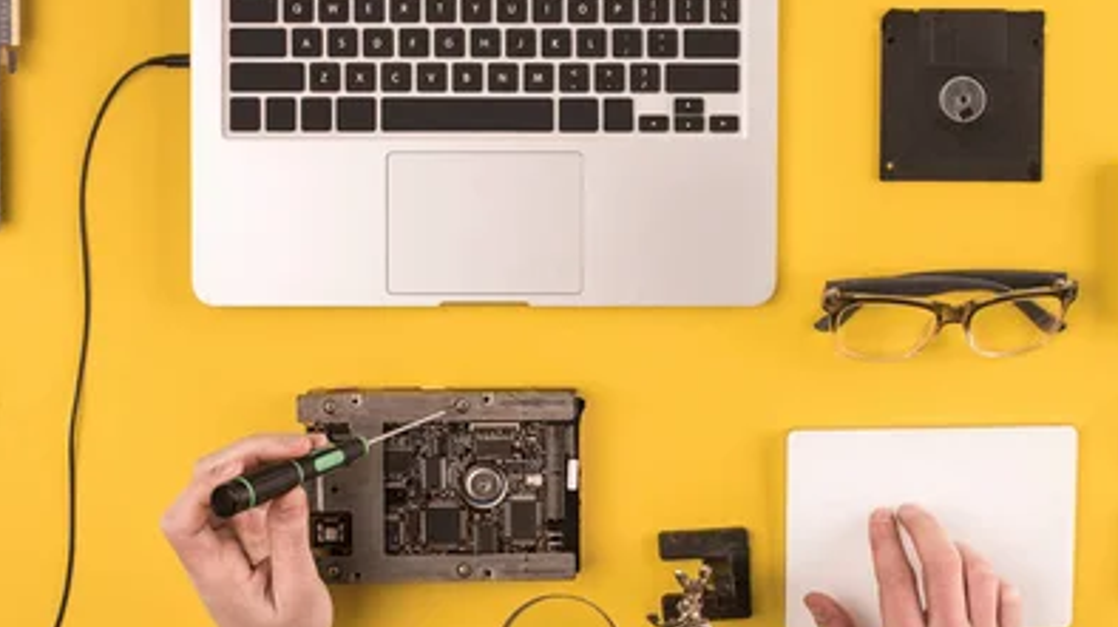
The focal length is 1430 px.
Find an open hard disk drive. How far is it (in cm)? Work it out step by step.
Location: (449, 486)
Edge pixels: (313, 492), (577, 483)
Size in pixels = sqrt((577 - 313)**2 + (492 - 483)**2) = 264 px
Physical size ~ 14.2 cm
Distance = focal length * physical size / size in pixels = 1430 * 14.2 / 264 = 76.9 cm
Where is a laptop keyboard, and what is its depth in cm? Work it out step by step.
Location: (486, 35)
Edge pixels: (225, 29), (742, 35)
Size in pixels = sqrt((742 - 225)**2 + (35 - 29)**2) = 517 px
Physical size ~ 27.2 cm
Distance = focal length * physical size / size in pixels = 1430 * 27.2 / 517 = 75.2 cm
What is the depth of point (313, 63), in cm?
74.9
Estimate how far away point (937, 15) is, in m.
0.78
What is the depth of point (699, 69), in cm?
75.4
